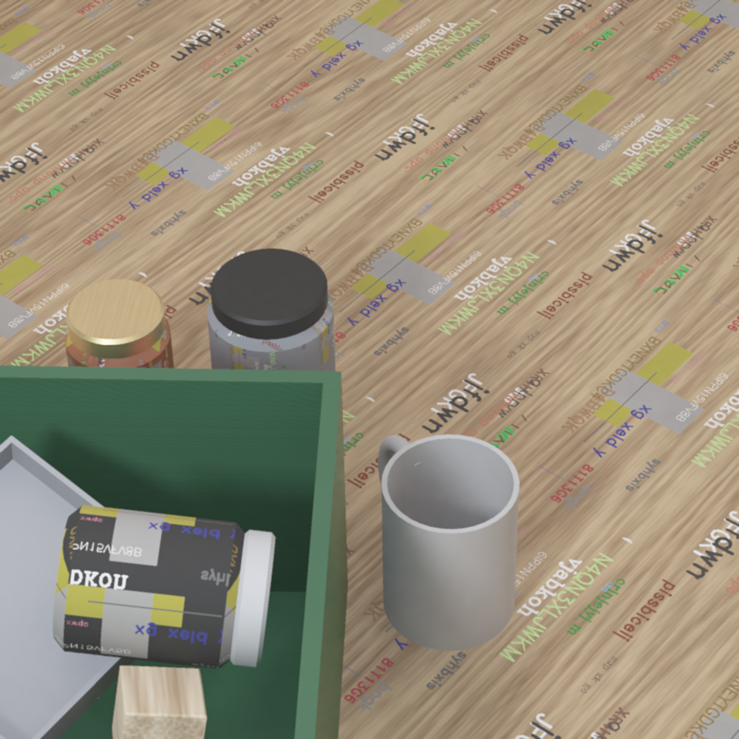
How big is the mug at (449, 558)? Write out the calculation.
Actual size ~ 12.3 cm
Edge pixels: (448, 434), (451, 650)
Size in the image = sqrt((451 - 448)**2 + (650 - 434)**2) = 216 px
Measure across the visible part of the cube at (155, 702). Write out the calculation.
Actual size ~ 4.3 cm
Edge pixels: (115, 702), (204, 702)
Size in the image = 204 - 115 = 89 px
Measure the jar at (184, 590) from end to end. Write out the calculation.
Actual size ~ 10.2 cm
Edge pixels: (57, 576), (267, 600)
Size in the image = sqrt((267 - 57)**2 + (600 - 576)**2) = 211 px
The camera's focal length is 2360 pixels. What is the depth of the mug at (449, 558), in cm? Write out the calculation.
Distance from the camera = focal length * actual size / size in the image = 2360 * 12.3 / 216 = 134.4 cm
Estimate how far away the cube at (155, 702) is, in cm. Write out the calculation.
Distance from the camera = focal length * actual size / size in the image = 2360 * 4.3 / 89 = 114.0 cm
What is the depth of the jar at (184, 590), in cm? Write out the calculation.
Distance from the camera = focal length * actual size / size in the image = 2360 * 10.2 / 211 = 114.1 cm
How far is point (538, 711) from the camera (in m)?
1.303
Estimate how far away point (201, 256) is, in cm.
159.3
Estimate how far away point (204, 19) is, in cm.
179.8
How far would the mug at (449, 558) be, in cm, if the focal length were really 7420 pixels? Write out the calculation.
Distance from the camera = focal length * actual size / size in the image = 7420 * 12.3 / 216 = 422.5 cm
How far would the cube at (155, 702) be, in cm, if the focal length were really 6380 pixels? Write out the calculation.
Distance from the camera = focal length * actual size / size in the image = 6380 * 4.3 / 89 = 308.2 cm
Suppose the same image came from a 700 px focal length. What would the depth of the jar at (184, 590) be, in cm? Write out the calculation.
Distance from the camera = focal length * actual size / size in the image = 700 * 10.2 / 211 = 33.8 cm
